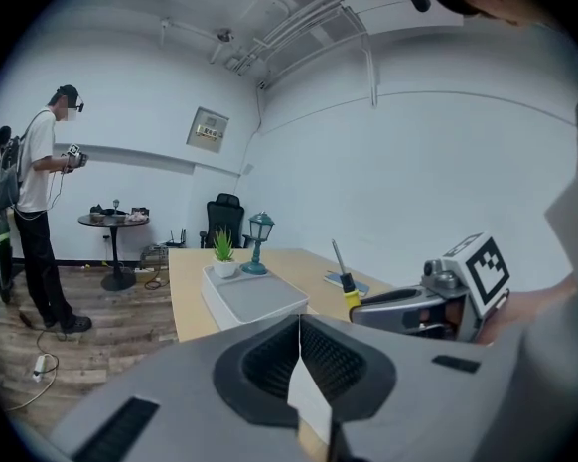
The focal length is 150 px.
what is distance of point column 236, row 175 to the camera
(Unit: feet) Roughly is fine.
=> 7
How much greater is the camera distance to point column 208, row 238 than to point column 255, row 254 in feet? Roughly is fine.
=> 5
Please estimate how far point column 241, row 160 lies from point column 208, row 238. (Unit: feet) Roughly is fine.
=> 4
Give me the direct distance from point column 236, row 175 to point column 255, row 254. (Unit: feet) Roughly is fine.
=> 7
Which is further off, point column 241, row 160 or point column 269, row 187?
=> point column 241, row 160
